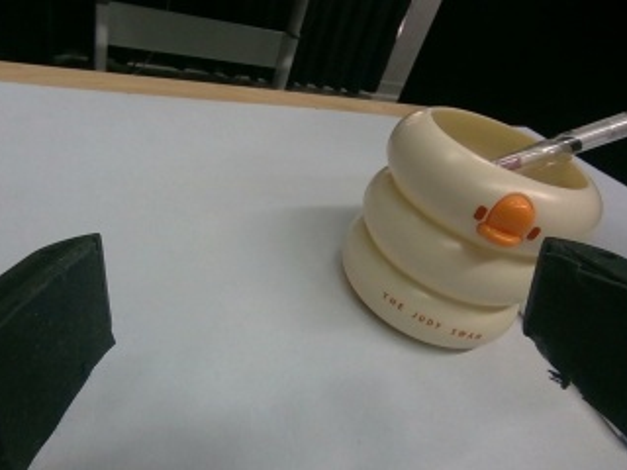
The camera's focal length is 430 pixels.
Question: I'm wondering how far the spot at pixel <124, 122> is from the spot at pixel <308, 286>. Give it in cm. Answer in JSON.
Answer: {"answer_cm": 20.0}

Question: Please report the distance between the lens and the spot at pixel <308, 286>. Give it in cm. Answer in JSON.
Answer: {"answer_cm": 23.7}

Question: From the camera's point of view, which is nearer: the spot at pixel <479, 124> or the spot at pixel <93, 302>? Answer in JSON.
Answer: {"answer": "spot at pixel <93, 302>"}

